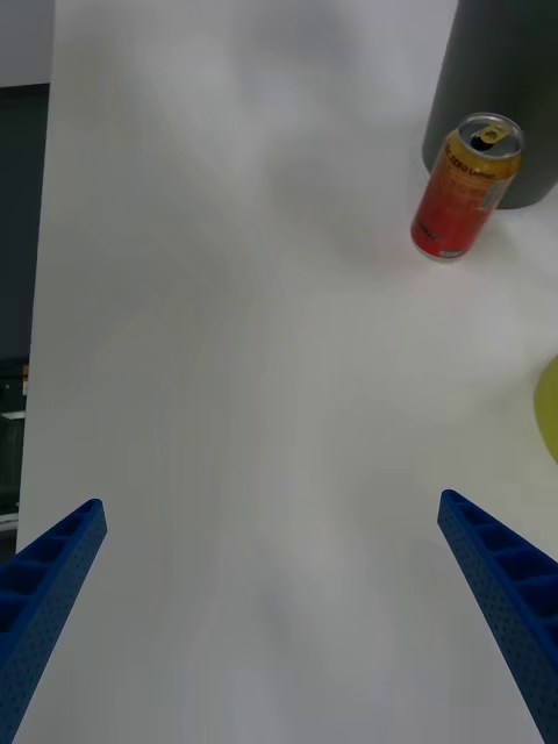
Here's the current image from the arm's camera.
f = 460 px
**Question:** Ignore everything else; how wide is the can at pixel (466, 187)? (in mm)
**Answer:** Roughly 64 mm

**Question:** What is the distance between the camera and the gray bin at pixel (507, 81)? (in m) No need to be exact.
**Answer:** Roughly 0.39 m

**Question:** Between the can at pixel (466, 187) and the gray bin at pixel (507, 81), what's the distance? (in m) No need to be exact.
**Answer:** Roughly 0.10 m

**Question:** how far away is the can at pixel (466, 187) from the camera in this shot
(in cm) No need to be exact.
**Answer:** Roughly 38 cm

